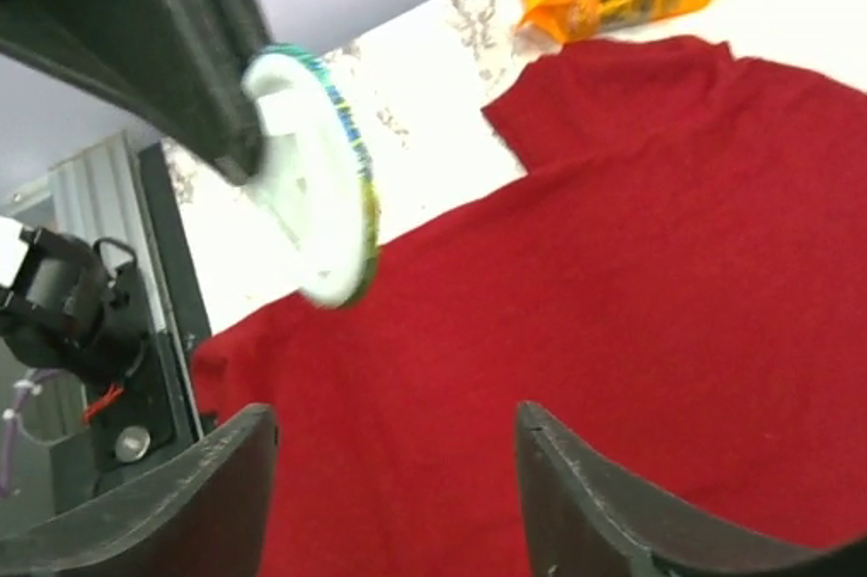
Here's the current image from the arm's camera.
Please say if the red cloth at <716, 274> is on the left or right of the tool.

right

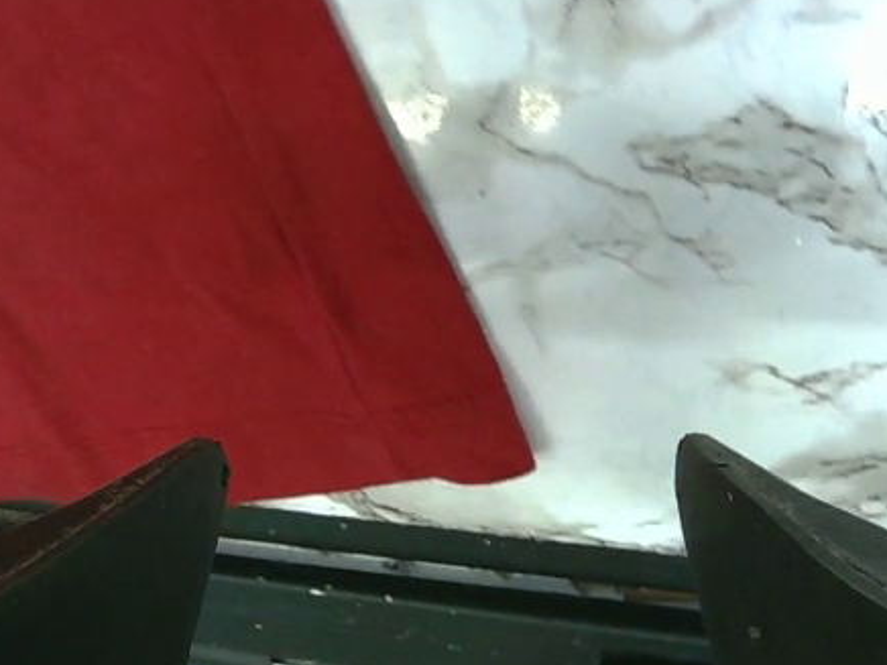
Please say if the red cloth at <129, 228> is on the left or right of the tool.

left

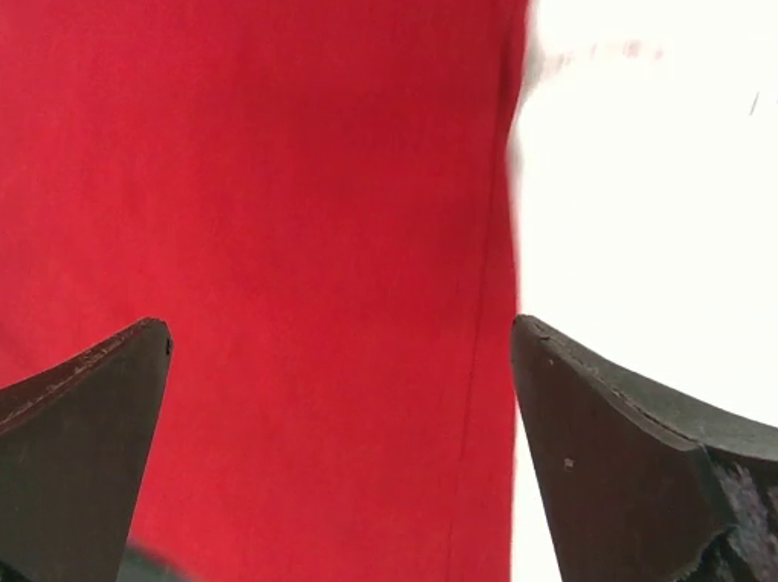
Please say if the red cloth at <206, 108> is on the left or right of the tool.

left

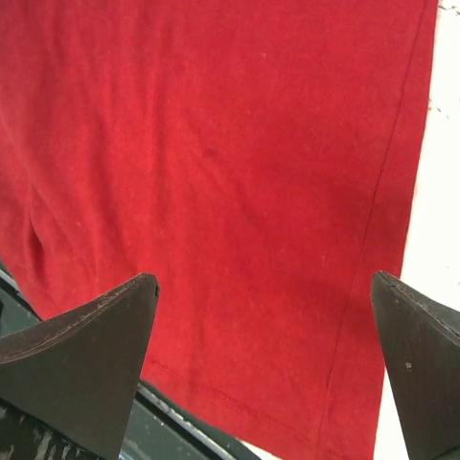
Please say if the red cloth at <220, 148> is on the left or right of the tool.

left

